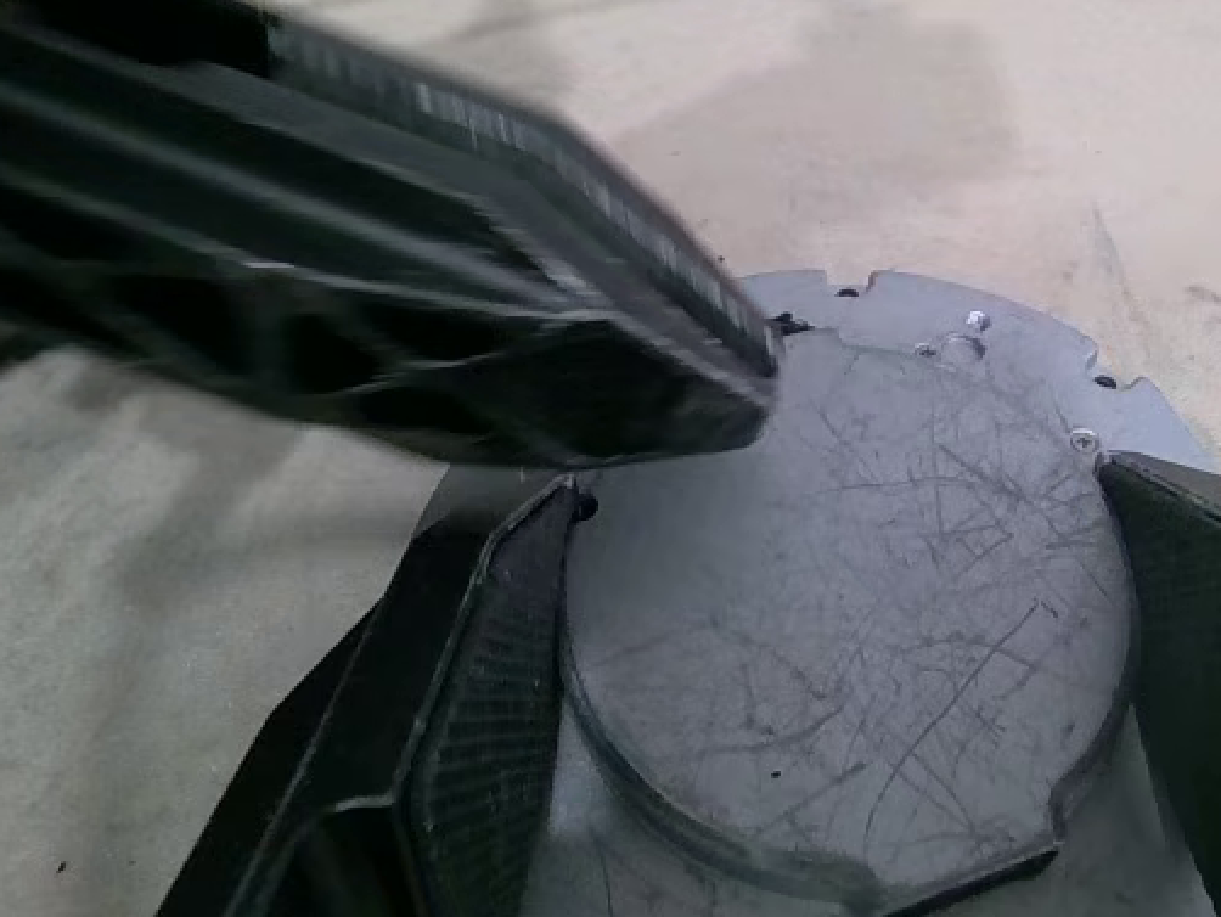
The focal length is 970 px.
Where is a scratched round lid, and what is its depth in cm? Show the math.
Position in the image: (850, 631)
Opposite edges: (593, 490), (1125, 679)
Apparent size = sqrt((1125 - 593)**2 + (679 - 490)**2) = 565 px
True size ~ 5.4 cm
Distance from the camera = focal length * true size / apparent size = 970 * 5.4 / 565 = 9.3 cm
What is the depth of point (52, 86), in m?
0.065
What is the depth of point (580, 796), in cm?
8.6
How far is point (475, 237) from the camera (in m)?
0.068
